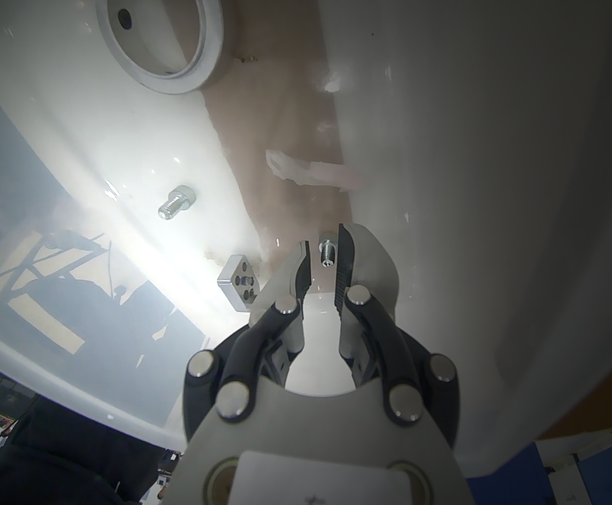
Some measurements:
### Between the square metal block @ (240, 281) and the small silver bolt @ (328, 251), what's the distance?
about 2.6 inches

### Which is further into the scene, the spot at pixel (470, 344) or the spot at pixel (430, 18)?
the spot at pixel (470, 344)

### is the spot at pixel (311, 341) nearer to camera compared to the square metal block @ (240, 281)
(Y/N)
N

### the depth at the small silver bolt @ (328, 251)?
about 5.1 inches

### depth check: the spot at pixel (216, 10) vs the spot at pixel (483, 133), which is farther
the spot at pixel (483, 133)

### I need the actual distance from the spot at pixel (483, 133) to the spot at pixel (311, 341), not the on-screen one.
about 8.3 inches

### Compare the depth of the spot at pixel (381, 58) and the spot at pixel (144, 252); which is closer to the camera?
the spot at pixel (381, 58)

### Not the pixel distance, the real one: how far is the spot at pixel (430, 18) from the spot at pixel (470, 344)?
about 9.9 inches

